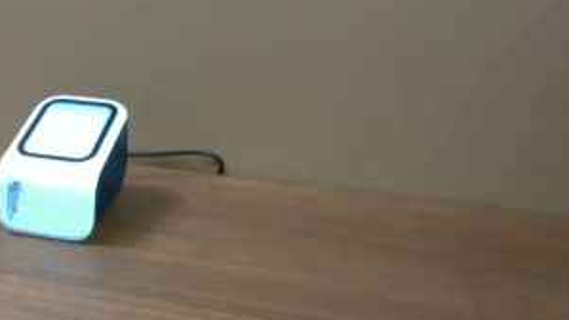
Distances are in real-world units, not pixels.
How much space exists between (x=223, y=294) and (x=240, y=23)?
26.5 cm

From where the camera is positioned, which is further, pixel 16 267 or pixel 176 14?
pixel 176 14

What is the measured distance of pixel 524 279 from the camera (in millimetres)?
508

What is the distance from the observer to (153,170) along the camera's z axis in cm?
63.4

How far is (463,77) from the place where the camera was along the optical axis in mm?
587

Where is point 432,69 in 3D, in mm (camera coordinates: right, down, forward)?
(130, -81, 586)

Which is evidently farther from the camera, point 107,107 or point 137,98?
point 137,98

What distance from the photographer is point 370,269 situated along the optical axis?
496 mm

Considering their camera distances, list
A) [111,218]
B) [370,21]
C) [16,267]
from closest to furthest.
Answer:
[16,267] < [111,218] < [370,21]

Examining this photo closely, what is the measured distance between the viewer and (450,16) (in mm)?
568

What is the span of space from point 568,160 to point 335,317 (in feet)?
0.987

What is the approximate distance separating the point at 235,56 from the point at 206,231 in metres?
0.176

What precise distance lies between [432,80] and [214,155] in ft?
0.726

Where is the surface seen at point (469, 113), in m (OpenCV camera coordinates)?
(0.165, -0.042, 0.598)

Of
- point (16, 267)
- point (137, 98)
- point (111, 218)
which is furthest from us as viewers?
point (137, 98)

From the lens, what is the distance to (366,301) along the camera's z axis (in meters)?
0.453

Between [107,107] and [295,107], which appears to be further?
[295,107]

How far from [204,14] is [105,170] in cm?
18.6

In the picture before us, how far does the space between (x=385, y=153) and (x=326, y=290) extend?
7.79 inches

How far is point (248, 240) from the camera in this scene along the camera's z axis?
51.8cm

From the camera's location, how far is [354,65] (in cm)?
59.1

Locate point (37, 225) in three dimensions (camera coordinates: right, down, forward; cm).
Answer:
(-20.3, 5.4, 48.2)

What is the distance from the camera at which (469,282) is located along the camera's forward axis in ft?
1.619
